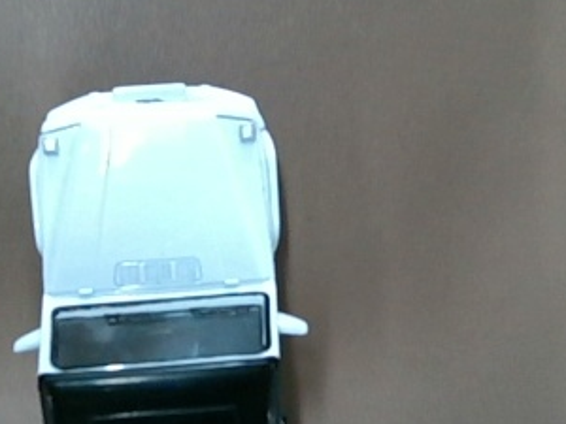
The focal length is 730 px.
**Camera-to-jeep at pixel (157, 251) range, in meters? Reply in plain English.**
That's 0.135 m.

